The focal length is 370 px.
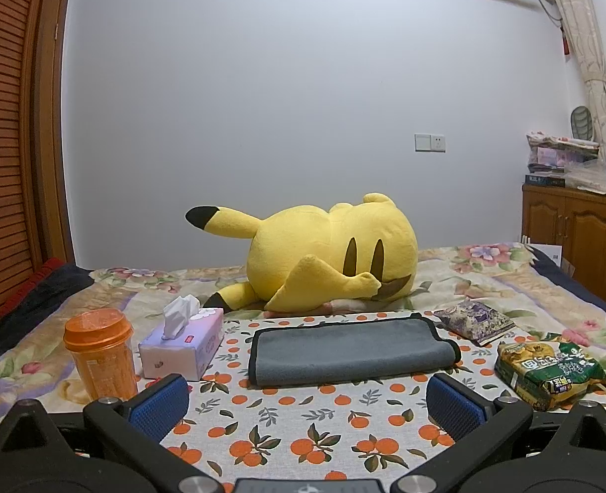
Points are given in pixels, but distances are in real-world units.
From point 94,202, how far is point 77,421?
2054 millimetres

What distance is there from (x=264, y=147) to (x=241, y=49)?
0.549m

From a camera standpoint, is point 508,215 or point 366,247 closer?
point 366,247

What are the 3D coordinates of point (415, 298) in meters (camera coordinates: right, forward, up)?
(0.262, 0.830, -0.117)

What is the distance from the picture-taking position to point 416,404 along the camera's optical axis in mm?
407

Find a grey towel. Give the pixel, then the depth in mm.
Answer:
[352,351], 535 mm

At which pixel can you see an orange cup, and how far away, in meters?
(100, 352), 0.331 meters

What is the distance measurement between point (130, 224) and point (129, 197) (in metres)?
0.145

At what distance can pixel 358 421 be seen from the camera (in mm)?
385

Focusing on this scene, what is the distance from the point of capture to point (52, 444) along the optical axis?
59 mm

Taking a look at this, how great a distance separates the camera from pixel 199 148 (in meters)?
1.785

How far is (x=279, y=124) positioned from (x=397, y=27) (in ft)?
2.786

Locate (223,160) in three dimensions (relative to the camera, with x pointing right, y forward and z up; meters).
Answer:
(-0.395, 1.802, 0.436)

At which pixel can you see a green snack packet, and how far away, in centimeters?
(551, 370), 37.6 centimeters

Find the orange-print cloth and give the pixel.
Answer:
[307,439]

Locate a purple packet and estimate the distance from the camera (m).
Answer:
[476,320], 0.581 m

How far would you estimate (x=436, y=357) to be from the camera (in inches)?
18.98

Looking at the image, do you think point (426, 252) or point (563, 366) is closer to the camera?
point (563, 366)

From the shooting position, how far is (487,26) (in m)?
1.696

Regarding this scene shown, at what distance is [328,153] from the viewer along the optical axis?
1821 mm

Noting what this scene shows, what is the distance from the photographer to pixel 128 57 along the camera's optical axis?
1.662 meters

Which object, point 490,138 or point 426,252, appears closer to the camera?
point 426,252

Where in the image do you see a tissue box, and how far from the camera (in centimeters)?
(182,345), 47.7 centimeters
